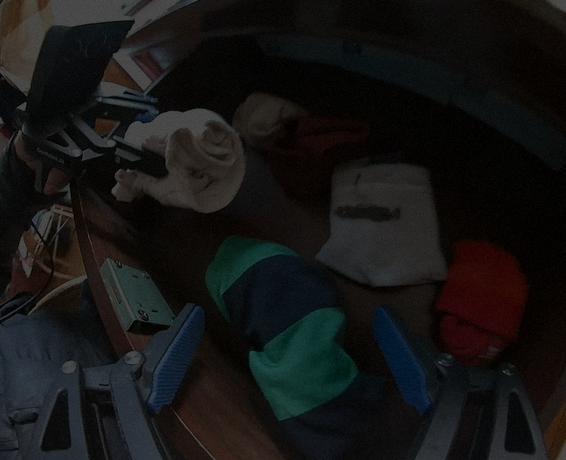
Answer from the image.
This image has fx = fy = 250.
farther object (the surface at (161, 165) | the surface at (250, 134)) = The surface at (250, 134).
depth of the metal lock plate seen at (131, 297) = 12 centimetres.
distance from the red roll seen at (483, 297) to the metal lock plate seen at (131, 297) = 20 centimetres.
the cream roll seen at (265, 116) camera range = 17 centimetres.
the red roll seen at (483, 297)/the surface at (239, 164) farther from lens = The surface at (239, 164).
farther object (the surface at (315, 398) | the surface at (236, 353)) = The surface at (236, 353).
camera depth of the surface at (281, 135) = 15 centimetres.
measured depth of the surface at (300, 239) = 17 centimetres.
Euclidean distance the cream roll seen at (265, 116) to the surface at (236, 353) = 17 centimetres.
